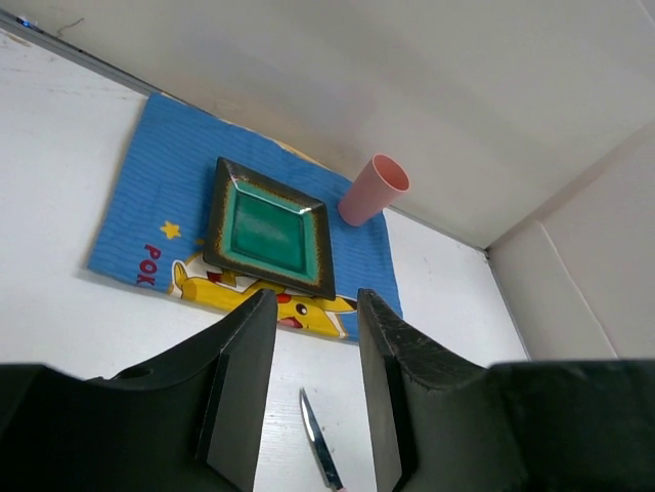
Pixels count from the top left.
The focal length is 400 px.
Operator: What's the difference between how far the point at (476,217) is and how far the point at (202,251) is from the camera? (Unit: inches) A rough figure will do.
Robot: 19 in.
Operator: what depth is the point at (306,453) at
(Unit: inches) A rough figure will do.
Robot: 18 in.
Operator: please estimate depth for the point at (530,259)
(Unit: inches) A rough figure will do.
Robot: 40 in.
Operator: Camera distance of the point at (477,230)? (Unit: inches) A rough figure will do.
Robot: 42 in.
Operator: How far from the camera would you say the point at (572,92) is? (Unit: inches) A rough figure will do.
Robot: 30 in.
